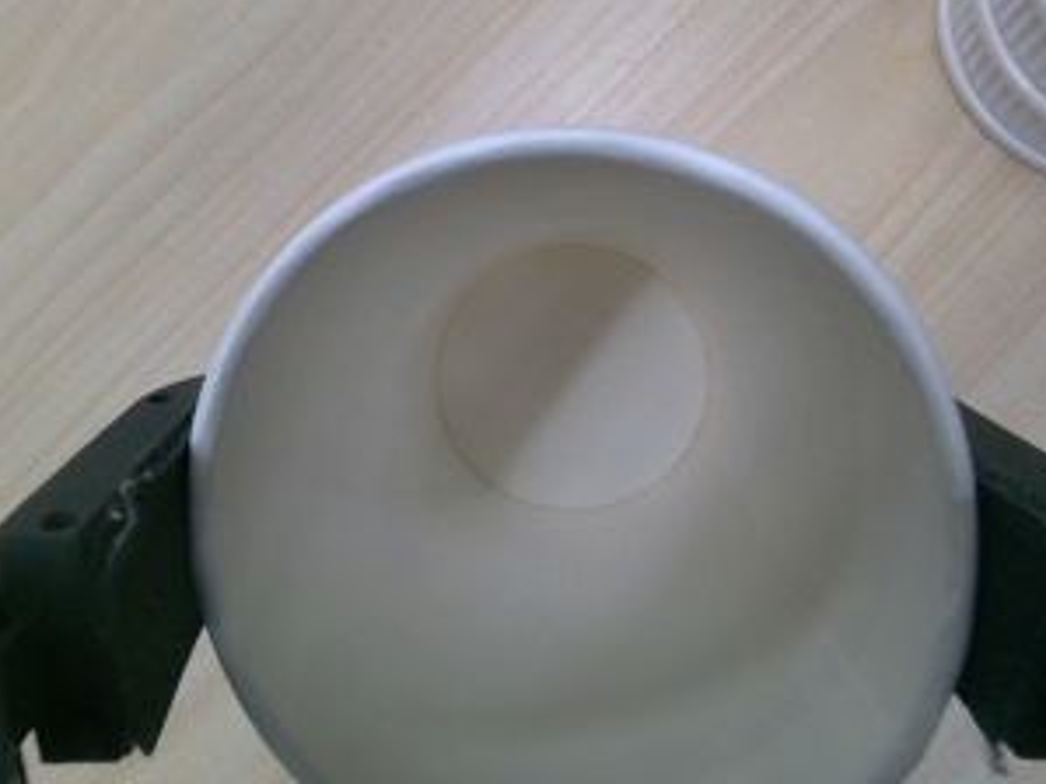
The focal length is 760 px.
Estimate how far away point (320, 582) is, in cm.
8.7
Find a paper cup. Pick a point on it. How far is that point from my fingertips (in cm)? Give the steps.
Where the fingertips would meet: pixel (526, 414), depth ≈ 11.4 cm
Paper cup: pixel (575, 470), depth ≈ 12.7 cm
Ahead = object depth - fingertip depth = 12.7 - 11.4 = 1.3 cm
Right of the fingertips ≈ 0.9 cm
Down from the fingertips ≈ 1.0 cm
Distance = √(ahead² + right² + down²) = √(1.3² + 0.9² + 1.0²) = 1.9 cm
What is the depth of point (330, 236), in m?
0.067
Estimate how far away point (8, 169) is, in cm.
19.5
